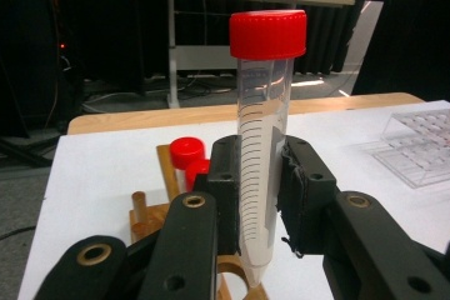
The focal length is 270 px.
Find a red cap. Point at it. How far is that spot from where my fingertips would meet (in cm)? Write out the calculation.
Where the fingertips would meet: at (256, 168), depth ≈ 11.4 cm
Red cap: at (186, 146), depth ≈ 15.7 cm
Ahead = object depth - fingertip depth = 15.7 - 11.4 = 4.3 cm
Right of the fingertips ≈ -3.7 cm
Down from the fingertips ≈ -1.0 cm
Straight-line distance = √(ahead² + right² + down²) = √(4.3² + (-3.7)² + (-1.0)²) = 5.8 cm
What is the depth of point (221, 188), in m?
0.076
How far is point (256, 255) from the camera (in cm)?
10.2
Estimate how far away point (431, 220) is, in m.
0.312
